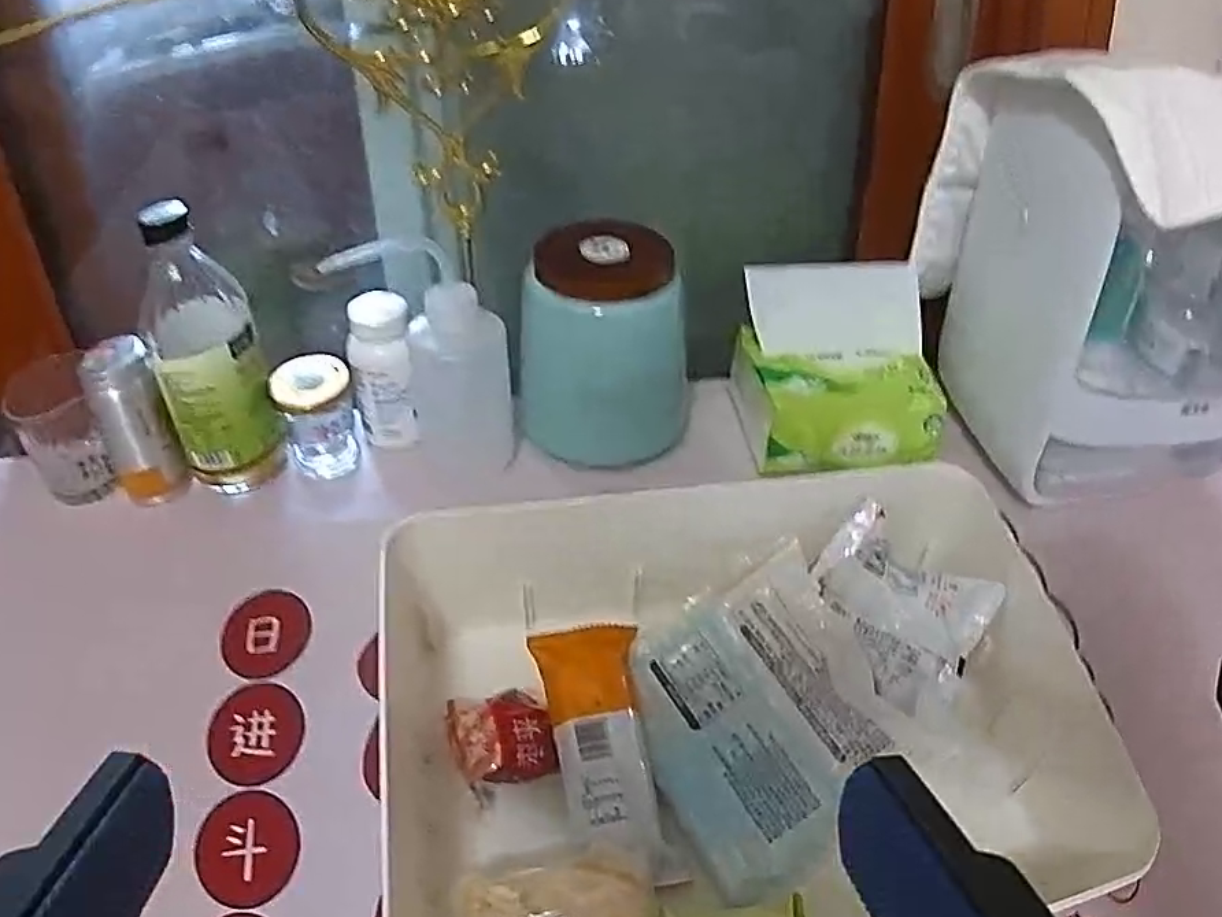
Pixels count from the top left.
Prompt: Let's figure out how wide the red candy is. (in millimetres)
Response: 48

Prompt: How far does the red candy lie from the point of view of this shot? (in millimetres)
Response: 379

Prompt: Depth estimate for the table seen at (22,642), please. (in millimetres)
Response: 477

